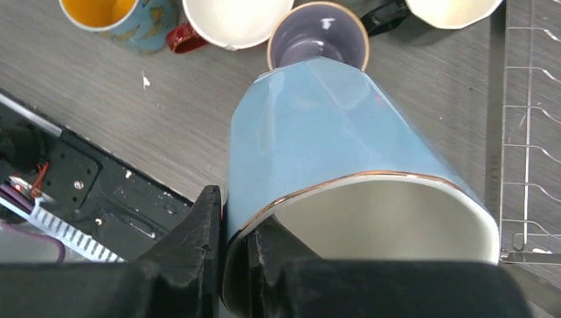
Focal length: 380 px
**Question:** What distance is there between point [512, 4] and point [213, 103] in centimeters? No need to be exact.
**Answer:** 35

**Question:** Please compute the straight-line distance between point [209, 157] and point [155, 237]. (in centimeters) No need to be exact.
**Answer:** 12

**Question:** How far into the scene is point [451, 125], counting from the camera in centimeters? No need to be exact.
**Answer:** 45

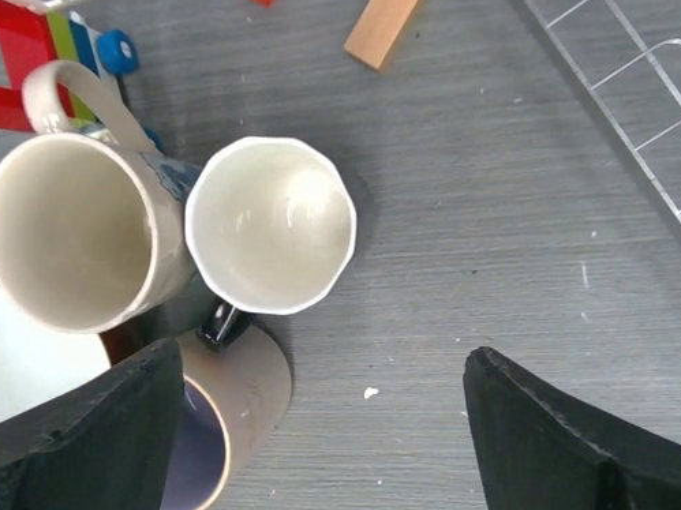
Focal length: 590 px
**Question:** What distance is there between point [564, 40] and point [157, 318] in centimeters? No need to be exact.
**Answer:** 32

**Question:** Please compute the straight-line distance between point [653, 75] and point [530, 392]. (in centimeters) No need to be exact.
**Answer:** 30

**Question:** How far into the scene is point [11, 244], counting from the camera in centimeters? No need to be exact.
**Answer:** 29

